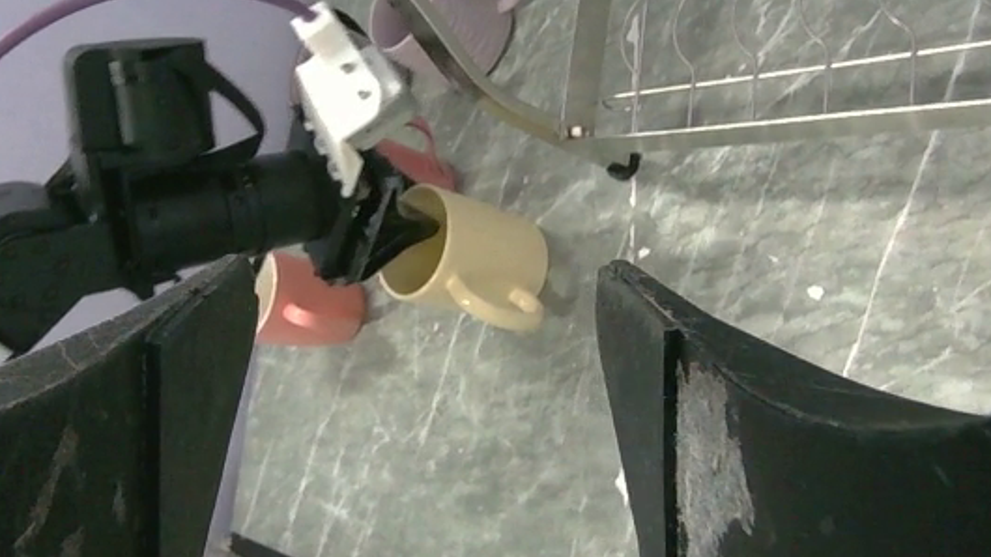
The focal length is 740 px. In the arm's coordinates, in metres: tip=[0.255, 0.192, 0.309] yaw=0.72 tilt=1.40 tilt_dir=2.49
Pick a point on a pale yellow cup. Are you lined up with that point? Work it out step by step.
Pale yellow cup: at (483, 266)
Spot straight below the gripper: (952, 403)
Gap right in the picture ≈ -0.232 m
Gap up in the picture ≈ 0.106 m
Picture right, in the arm's axes = (cos(yaw), sin(yaw)) = (cos(0.72), sin(0.72)) = (0.752, 0.659)
Picture up, in the arm's axes = (-sin(yaw), cos(yaw)) = (-0.659, 0.752)
Move = gap right · picture right + gap up · picture up = -0.232 · (0.752, 0.659) + 0.106 · (-0.659, 0.752) = (-0.244, -0.073) m
New position = tip + move = (0.255, 0.192) + (-0.244, -0.073) = (0.011, 0.119) m
Length of the move = √((-0.244)² + (-0.073)²) = 0.255 m
Lined up (within 0.02 m)? 0.255 ≥ 0.02, so no
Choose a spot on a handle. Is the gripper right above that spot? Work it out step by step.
Handle: at (520, 320)
Spot straight below the gripper: (952, 403)
Gap right in the picture ≈ -0.233 m
Gap up in the picture ≈ 0.075 m
Picture right, in the arm's axes = (cos(yaw), sin(yaw)) = (cos(0.72), sin(0.72)) = (0.752, 0.659)
Picture up, in the arm's axes = (-sin(yaw), cos(yaw)) = (-0.659, 0.752)
Move = gap right · picture right + gap up · picture up = -0.233 · (0.752, 0.659) + 0.075 · (-0.659, 0.752) = (-0.225, -0.097) m
New position = tip + move = (0.255, 0.192) + (-0.225, -0.097) = (0.030, 0.095) m
Length of the move = √((-0.225)² + (-0.097)²) = 0.245 m
Lined up (within 0.02 m)? 0.245 ≥ 0.02, so no
